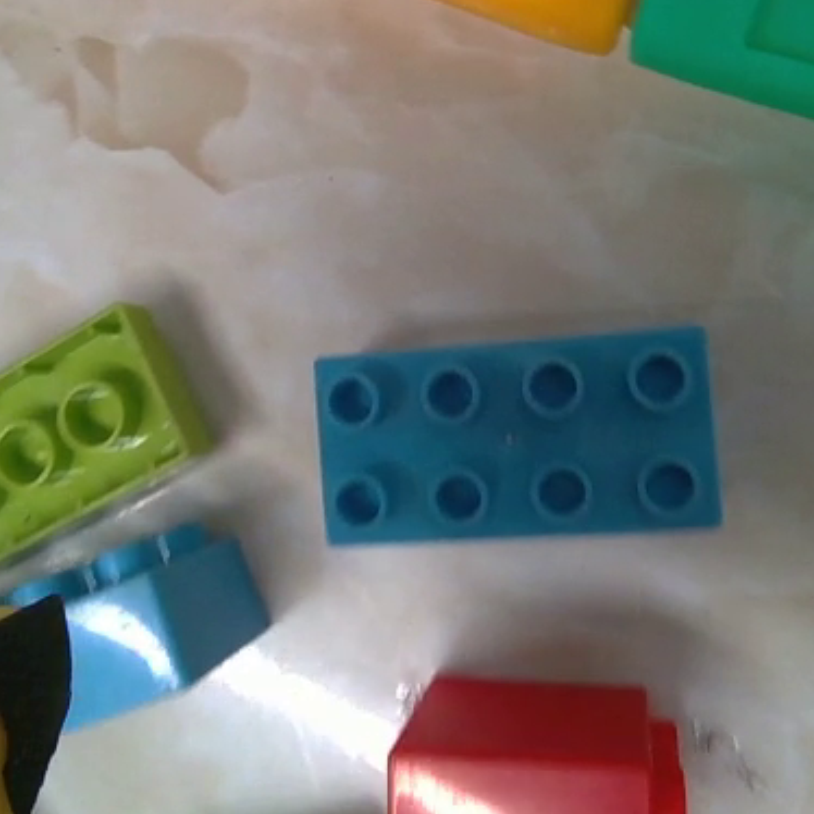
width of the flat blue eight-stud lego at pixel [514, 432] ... 0.030 metres
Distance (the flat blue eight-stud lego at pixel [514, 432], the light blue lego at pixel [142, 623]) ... 0.065 metres
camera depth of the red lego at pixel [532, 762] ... 0.121 metres
